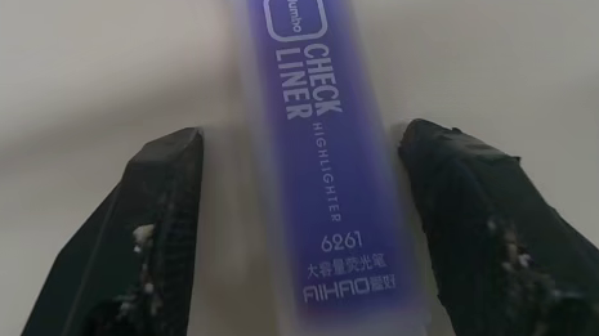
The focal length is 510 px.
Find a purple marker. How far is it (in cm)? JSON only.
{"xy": [353, 317], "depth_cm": 8.3}
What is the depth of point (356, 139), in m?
0.092
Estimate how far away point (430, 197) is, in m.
0.092
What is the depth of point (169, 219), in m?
0.073
